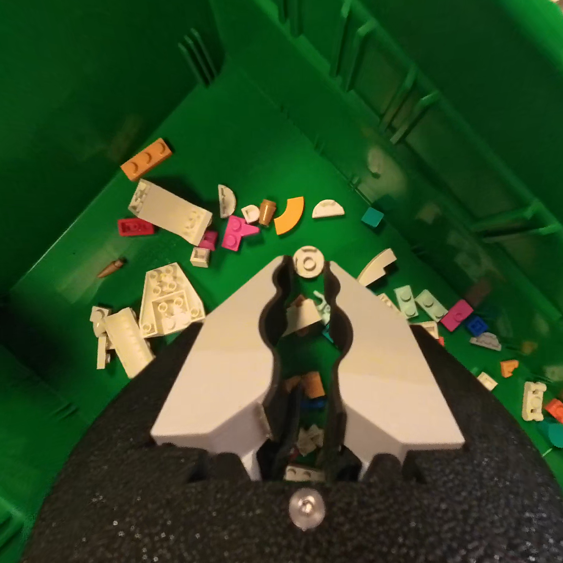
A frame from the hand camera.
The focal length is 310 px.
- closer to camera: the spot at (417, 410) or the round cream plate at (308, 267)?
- the spot at (417, 410)
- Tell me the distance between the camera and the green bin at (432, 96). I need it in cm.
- 7.6 cm
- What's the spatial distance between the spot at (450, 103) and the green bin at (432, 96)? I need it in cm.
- 0.5 cm
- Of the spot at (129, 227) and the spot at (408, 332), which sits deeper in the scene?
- the spot at (129, 227)
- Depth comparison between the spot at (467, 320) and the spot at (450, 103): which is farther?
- the spot at (467, 320)
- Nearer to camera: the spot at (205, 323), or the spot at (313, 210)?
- the spot at (205, 323)
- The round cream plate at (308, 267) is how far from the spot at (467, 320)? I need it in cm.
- 8.7 cm
